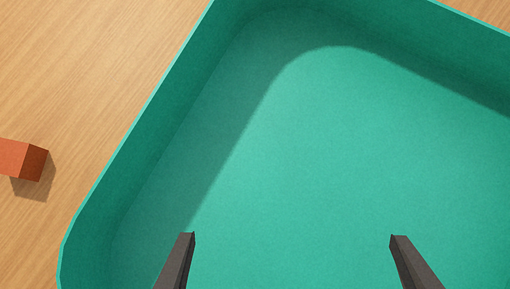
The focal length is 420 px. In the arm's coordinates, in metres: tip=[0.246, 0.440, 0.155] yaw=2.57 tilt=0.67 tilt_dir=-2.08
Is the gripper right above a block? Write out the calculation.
Block: pixel (21, 159)
Where the gripper would land if lowered straight down: (289, 237)
Offset right in the picture ≈ -0.171 m
Offset up in the picture ≈ 0.047 m
Picture right, in the arm's axes = (cos(yaw), sin(yaw)) = (cos(2.57), sin(2.57)) = (-0.841, 0.541)
Picture up, in the arm's axes = (-sin(yaw), cos(yaw)) = (-0.541, -0.841)
Move = offset right × picture right + offset up × picture up = -0.171 × (-0.841, 0.541) + 0.047 × (-0.541, -0.841) = (0.118, -0.132) m
Target = tip + move = (0.246, 0.440) + (0.118, -0.132) = (0.364, 0.308) m
Length of the move = √(0.118² + (-0.132)²) = 0.177 m
Lined up (within 0.02 m)? 0.177 ≥ 0.02, so no
